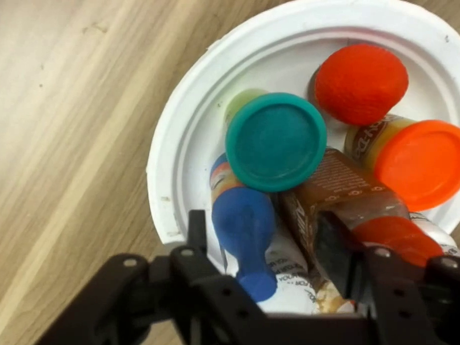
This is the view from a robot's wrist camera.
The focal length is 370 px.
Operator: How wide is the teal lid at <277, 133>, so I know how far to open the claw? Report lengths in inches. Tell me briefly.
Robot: My estimate is 2.0 inches.
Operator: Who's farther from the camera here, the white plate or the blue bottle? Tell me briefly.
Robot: the white plate
